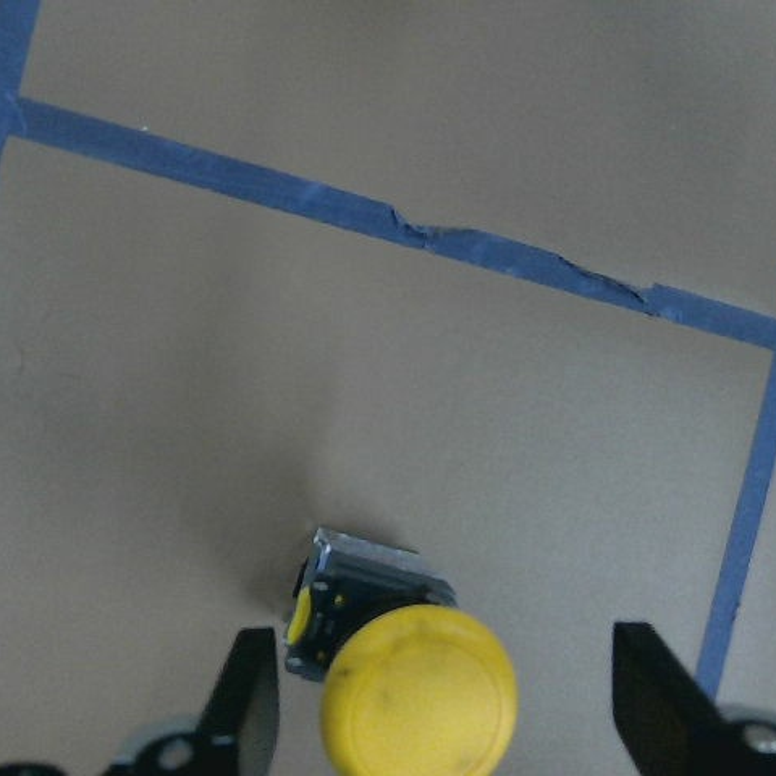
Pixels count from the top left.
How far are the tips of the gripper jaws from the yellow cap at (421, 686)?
The yellow cap at (421, 686) is 2.3cm away.
